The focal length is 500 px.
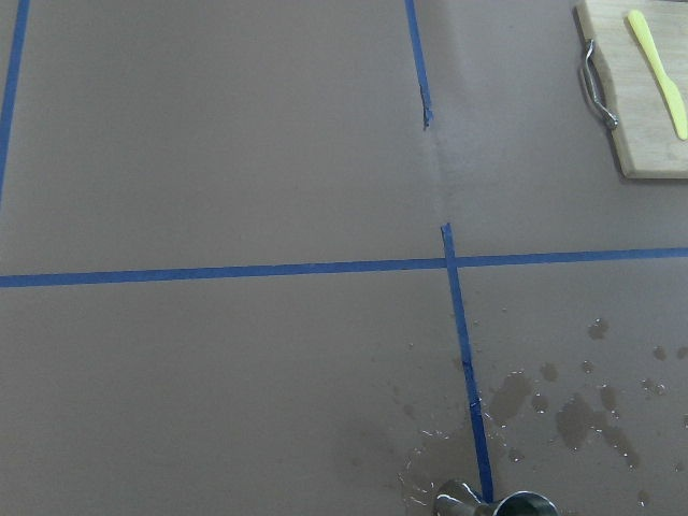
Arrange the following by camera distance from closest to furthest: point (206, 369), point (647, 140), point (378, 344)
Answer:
point (206, 369), point (378, 344), point (647, 140)

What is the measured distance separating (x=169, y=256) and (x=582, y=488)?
0.407m

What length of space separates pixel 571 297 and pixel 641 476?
16.7cm

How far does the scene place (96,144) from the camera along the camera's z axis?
456mm

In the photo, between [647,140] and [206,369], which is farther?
[647,140]

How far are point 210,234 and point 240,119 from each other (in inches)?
4.84

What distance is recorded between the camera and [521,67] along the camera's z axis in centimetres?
56.4

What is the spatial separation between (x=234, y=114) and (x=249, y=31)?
0.102m

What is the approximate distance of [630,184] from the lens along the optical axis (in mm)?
536

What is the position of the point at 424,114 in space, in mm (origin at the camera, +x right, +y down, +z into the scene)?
(83, -153, 522)

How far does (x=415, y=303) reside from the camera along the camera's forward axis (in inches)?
17.94

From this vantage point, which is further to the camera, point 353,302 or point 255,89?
point 255,89

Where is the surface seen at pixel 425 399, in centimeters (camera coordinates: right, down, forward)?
(6.9, 11.9, 42.9)

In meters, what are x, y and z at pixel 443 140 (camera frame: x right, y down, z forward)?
(0.102, -0.125, 0.517)

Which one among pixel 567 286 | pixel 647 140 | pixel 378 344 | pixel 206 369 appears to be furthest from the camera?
pixel 647 140

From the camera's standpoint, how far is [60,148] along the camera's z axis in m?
0.449

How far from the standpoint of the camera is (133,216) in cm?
44.0

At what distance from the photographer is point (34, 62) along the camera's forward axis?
0.472 m

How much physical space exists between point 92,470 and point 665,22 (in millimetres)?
765

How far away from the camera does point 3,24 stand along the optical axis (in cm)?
47.9

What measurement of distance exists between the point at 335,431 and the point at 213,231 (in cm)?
20.3

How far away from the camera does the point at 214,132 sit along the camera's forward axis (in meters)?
0.478
